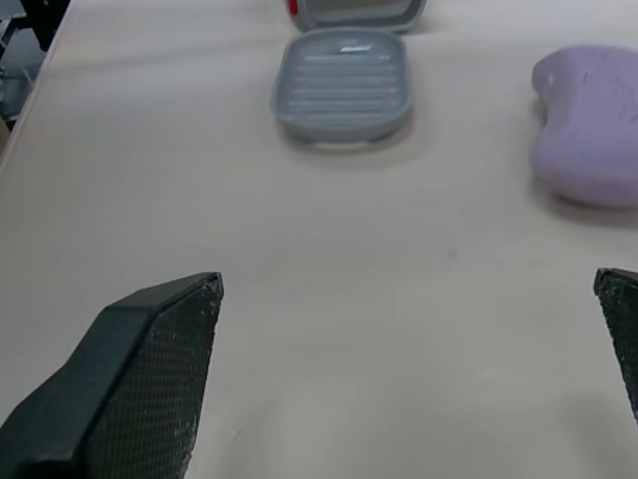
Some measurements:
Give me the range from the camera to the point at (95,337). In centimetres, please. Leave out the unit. 7.1
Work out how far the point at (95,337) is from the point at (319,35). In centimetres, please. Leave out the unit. 23.3
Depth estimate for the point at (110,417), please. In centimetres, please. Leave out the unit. 6.2
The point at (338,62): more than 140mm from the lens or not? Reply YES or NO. YES
